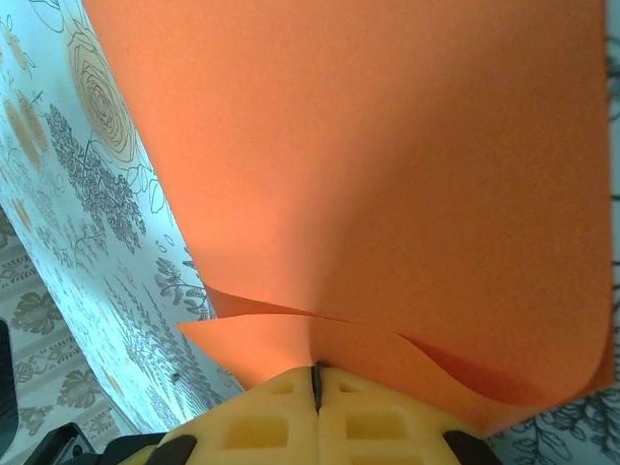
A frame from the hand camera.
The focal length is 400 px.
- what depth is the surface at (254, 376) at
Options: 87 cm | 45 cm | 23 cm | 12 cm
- 12 cm
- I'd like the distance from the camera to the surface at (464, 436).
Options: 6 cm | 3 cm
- 6 cm
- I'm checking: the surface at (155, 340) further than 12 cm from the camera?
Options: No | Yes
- Yes
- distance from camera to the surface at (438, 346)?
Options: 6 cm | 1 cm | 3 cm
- 6 cm
